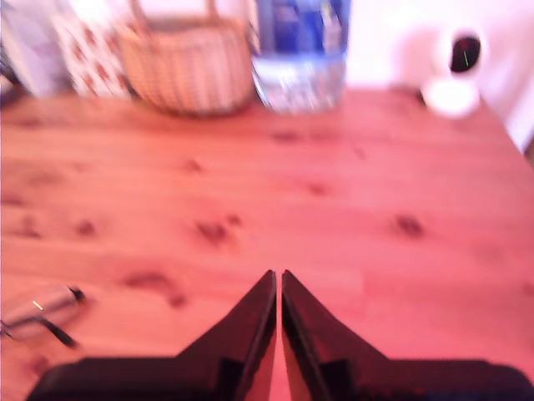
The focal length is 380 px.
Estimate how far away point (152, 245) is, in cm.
36.4
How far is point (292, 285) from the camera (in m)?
0.116
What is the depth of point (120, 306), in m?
0.307
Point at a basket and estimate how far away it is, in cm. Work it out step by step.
Position in the image: (188, 66)
Endpoints: (123, 58), (250, 58)
Size in the image = 250 - 123 = 127 px
Real size: about 19.7 cm
Depth = focal length * real size / size in the image = 380 * 19.7 / 127 = 58.9 cm
